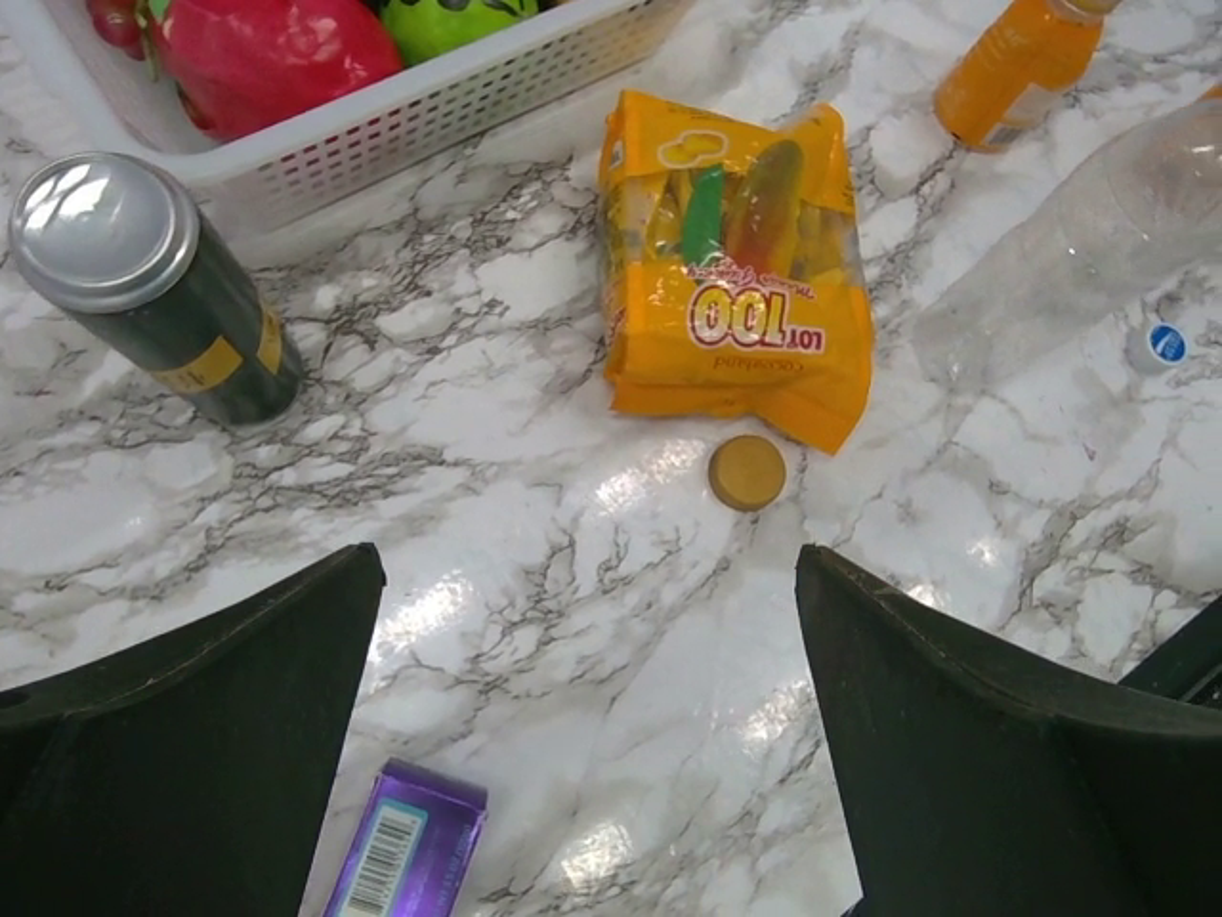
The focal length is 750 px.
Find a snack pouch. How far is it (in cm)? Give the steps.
Location: (736, 306)
Edges: (736, 121), (736, 415)
Span in the image = 415 - 121 = 294 px
Actual span ≈ 14.7 cm
Distance = focal length · actual span / span in the image = 750 · 14.7 / 294 = 37.5 cm
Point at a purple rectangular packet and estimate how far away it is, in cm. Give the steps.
Location: (413, 845)
Edges: (356, 834), (463, 874)
Span in the image = √((463 - 356)² + (874 - 834)²) = 114 px
Actual span ≈ 4.6 cm
Distance = focal length · actual span / span in the image = 750 · 4.6 / 114 = 30.3 cm
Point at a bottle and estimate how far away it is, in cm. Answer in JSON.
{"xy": [1135, 214], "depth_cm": 30.9}
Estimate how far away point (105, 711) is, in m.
0.073
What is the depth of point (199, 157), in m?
0.289
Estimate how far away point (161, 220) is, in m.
0.236
